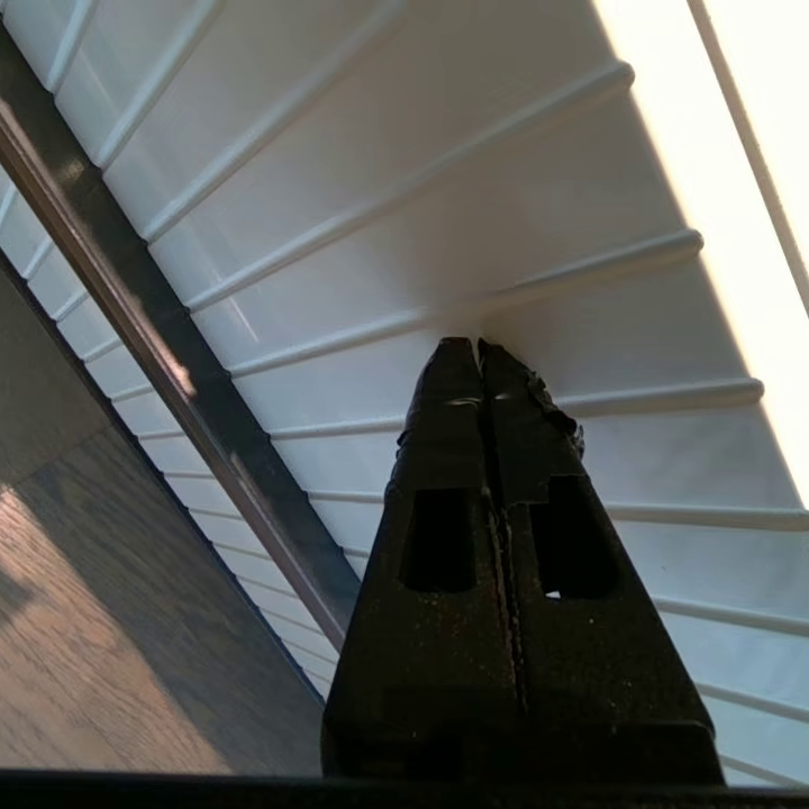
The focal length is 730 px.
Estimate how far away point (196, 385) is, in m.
0.20
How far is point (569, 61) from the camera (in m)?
0.09
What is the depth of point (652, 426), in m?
0.11
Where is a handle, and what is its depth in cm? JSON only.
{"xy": [138, 305], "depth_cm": 19.7}
